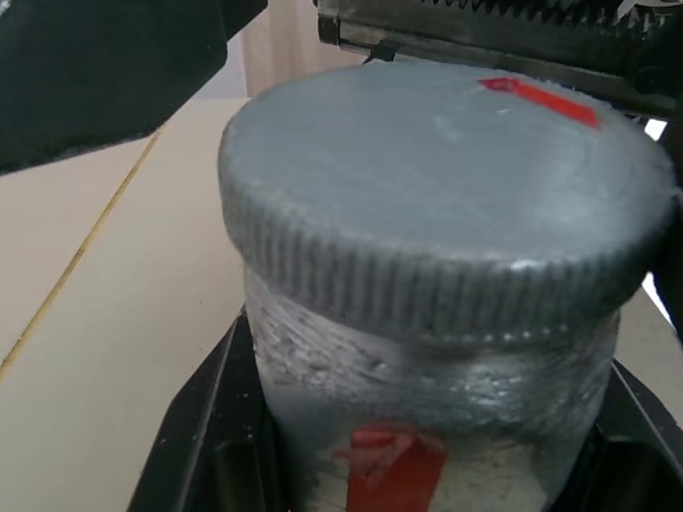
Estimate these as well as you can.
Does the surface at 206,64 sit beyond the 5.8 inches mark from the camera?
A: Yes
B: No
B
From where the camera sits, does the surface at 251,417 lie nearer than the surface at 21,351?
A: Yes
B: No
A
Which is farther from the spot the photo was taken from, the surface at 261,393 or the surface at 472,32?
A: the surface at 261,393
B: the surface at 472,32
B
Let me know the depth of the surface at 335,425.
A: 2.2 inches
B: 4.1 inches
A
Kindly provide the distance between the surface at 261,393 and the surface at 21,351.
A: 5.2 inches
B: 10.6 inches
B
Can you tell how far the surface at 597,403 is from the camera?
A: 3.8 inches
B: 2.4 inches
B
